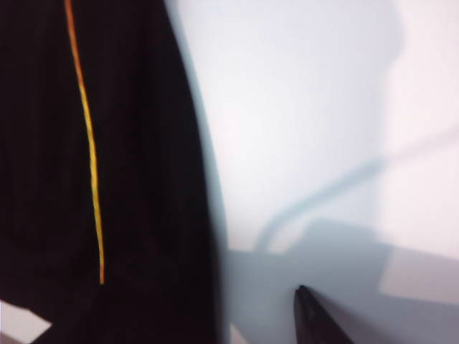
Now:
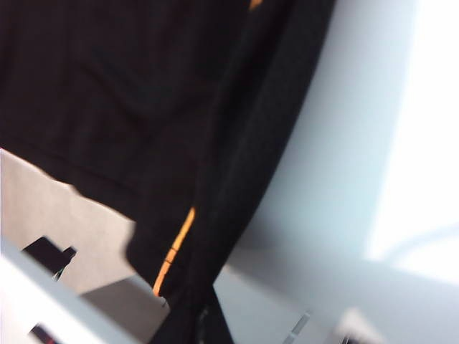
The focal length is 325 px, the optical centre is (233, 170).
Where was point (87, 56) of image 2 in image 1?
out of view
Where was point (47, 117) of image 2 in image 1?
out of view
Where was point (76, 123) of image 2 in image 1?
out of view
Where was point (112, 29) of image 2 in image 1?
out of view
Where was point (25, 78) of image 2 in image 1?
out of view
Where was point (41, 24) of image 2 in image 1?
out of view
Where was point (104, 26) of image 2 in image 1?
out of view
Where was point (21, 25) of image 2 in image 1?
out of view
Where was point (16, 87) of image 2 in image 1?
out of view
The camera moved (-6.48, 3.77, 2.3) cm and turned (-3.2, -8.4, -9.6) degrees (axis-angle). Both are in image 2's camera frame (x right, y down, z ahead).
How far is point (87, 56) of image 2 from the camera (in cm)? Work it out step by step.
Same point in image 1: out of view, so can't triangulate
Depth ≈ 21.7 cm
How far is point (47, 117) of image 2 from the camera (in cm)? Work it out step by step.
Same point in image 1: out of view, so can't triangulate
Depth ≈ 26.0 cm
